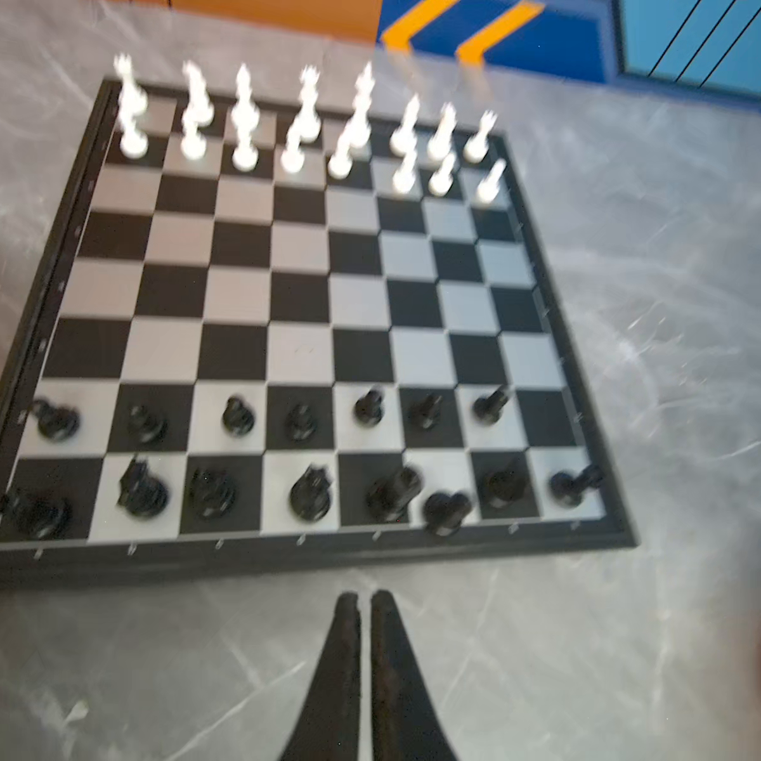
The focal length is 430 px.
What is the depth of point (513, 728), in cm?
19.6
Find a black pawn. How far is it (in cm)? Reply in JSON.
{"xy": [59, 418], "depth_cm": 19.5}
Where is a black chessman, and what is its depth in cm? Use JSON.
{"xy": [143, 493], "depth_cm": 17.9}
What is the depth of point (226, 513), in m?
0.195
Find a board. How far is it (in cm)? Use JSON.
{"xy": [278, 289], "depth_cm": 25.5}
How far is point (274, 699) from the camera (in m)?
0.185
